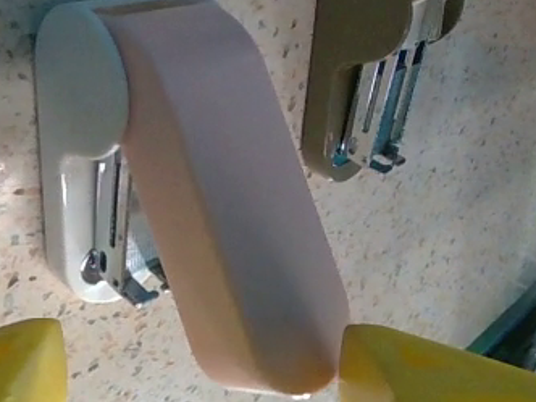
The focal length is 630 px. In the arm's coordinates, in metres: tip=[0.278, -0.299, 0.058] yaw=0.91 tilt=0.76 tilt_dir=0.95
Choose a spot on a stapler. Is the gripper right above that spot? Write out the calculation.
Stapler: pixel (71, 141)
Spot straight below the gripper: (200, 354)
Gap right in the picture ≈ 0.001 m
Gap up in the picture ≈ 0.023 m
Picture right, in the arm's axes = (cos(yaw), sin(yaw)) = (cos(0.91), sin(0.91)) = (0.614, 0.790)
Picture up, in the arm's axes = (-sin(yaw), cos(yaw)) = (-0.790, 0.614)
Move = gap right × picture right + gap up × picture up = 0.001 × (0.614, 0.790) + 0.023 × (-0.790, 0.614) = (-0.018, 0.015) m
Target = tip + move = (0.278, -0.299) + (-0.018, 0.015) = (0.260, -0.284) m
Length of the move = √((-0.018)² + 0.015²) = 0.023 m
Lined up (within 0.02 m)? 0.023 ≥ 0.02, so no
